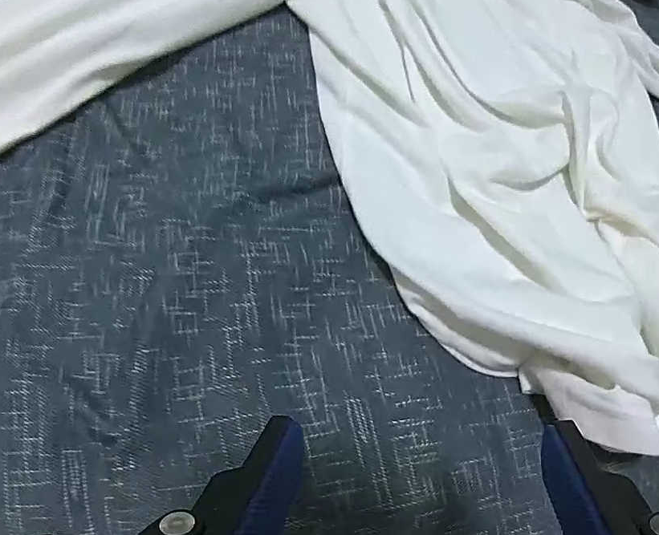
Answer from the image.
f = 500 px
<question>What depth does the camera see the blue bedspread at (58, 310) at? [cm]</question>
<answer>Roughly 20.8 centimeters from the viewpoint.</answer>
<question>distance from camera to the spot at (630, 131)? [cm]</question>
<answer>Depth: 32.9 centimeters.</answer>
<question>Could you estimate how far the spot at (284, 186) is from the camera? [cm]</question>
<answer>Around 26.7 centimeters.</answer>
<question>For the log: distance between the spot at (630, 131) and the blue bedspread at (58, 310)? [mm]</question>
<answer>About 404 millimeters.</answer>
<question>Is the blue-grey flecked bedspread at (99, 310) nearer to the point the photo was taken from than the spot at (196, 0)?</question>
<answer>Yes.</answer>
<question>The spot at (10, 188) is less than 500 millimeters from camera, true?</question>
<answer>Yes.</answer>
